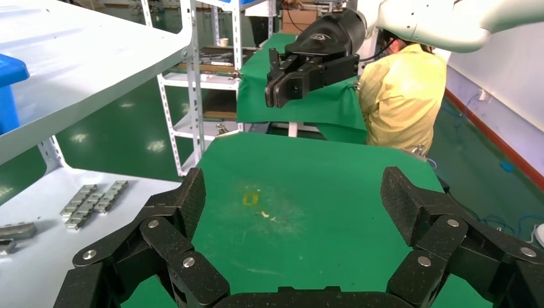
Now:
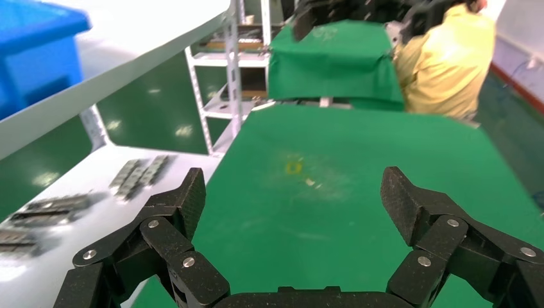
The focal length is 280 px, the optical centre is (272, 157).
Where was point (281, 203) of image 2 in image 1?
[235, 236]
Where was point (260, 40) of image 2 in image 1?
[232, 63]
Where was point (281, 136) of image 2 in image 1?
[242, 166]
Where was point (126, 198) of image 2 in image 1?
[77, 226]
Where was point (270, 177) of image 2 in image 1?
[227, 208]
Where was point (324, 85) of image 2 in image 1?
[292, 111]
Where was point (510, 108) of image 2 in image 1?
[466, 135]
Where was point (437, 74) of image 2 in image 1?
[397, 104]
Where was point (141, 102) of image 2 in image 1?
[109, 118]
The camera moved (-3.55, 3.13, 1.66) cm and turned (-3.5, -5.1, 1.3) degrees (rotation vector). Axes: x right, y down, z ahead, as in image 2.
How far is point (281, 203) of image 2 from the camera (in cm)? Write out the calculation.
Same point in image 1: (235, 236)
Lens distortion: small
With the camera's turn undone = (235, 236) rotated by (3.5, 5.1, -1.3) degrees = (262, 218)
Shift in x = 262 - 281 = -19 px
Pixels from centre = 262 - 272 = -10 px
Depth = (focal length * move right - pixels from centre * move ahead) / shift = (280 * (-3.55) - (-10) * 1.66) / (-19) = (-994 - (-16.6)) / (-19) = -977.4 / (-19) = 51.4 cm
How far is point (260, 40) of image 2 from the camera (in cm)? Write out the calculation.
Same point in image 1: (232, 63)
Lens distortion: small
With the camera's turn undone = (232, 63) rotated by (3.5, 5.1, -1.3) degrees = (254, 45)
Shift in x = 254 - 260 = -6 px, too small to triangulate
Estimated depth: about 163.9 cm
